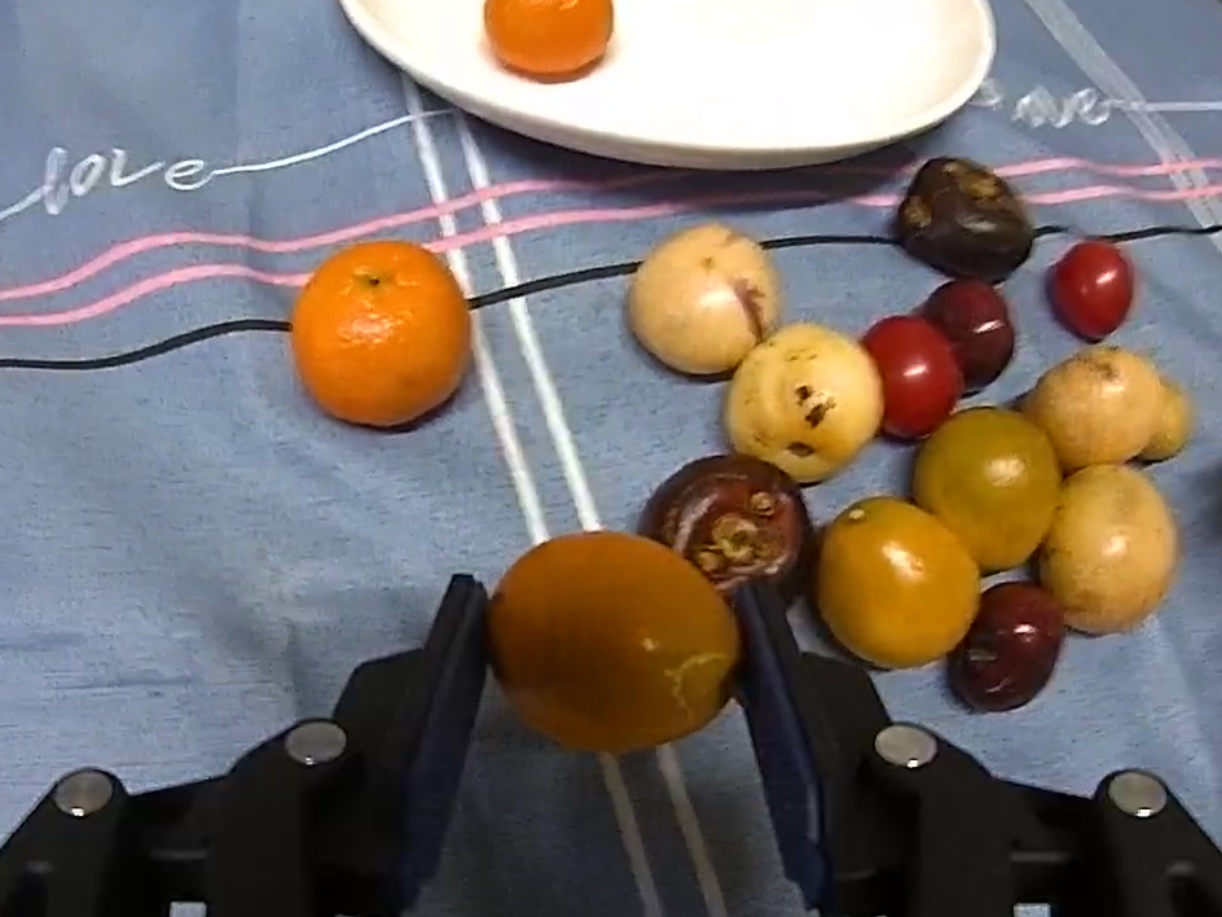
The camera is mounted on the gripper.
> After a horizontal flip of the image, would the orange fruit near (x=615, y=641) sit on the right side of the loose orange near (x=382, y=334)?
No
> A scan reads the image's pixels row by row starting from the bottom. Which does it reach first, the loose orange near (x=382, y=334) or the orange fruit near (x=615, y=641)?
The orange fruit
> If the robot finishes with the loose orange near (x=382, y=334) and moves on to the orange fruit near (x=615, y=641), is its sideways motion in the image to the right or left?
Right
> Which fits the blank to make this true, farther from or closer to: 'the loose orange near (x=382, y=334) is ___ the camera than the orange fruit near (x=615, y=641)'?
Farther from
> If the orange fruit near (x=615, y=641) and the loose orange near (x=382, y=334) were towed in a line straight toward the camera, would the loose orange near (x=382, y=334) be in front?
No
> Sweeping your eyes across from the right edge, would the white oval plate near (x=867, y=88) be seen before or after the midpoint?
Before
